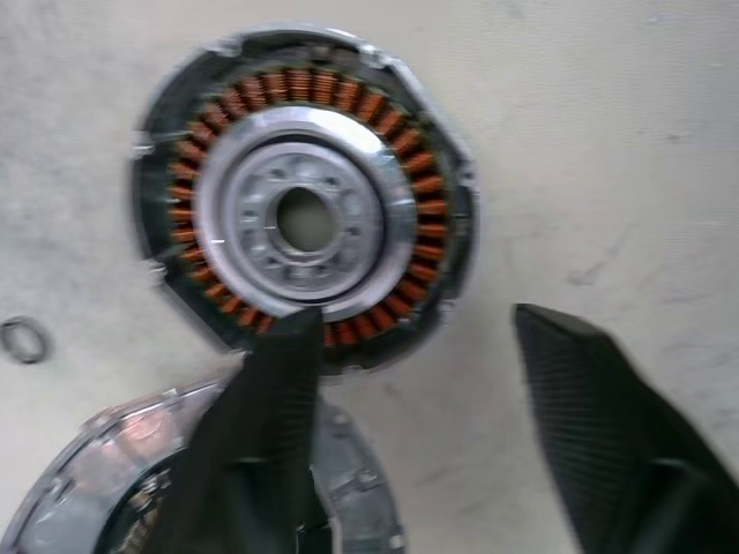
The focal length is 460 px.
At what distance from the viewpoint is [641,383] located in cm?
6.9

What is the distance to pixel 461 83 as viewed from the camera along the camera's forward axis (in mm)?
117

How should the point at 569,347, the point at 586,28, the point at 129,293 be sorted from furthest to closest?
the point at 129,293 > the point at 586,28 > the point at 569,347

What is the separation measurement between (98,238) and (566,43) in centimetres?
14.8

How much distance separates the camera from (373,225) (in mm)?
120

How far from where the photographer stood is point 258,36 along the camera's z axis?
0.111 m

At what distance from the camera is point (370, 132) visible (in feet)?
0.376

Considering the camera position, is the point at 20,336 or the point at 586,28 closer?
the point at 586,28

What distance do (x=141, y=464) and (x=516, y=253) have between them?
0.367 ft

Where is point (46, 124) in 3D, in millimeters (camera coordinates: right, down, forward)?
(-98, -48, 135)

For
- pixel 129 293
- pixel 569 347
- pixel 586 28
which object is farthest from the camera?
pixel 129 293

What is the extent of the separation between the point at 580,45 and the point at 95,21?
130 millimetres

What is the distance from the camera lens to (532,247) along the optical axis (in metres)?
0.130

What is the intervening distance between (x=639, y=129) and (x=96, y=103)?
0.152 metres

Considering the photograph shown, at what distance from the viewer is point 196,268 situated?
0.134m

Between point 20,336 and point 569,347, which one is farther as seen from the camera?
point 20,336

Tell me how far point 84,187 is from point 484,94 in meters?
0.122

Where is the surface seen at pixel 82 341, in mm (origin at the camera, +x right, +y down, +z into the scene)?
(-102, 22, 158)

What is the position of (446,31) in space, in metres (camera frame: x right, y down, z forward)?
(0.019, -0.063, 0.113)

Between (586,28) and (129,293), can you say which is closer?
(586,28)

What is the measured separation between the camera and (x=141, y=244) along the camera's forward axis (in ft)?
0.455

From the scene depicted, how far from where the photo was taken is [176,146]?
12.6 cm

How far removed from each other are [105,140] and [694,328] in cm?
18.6
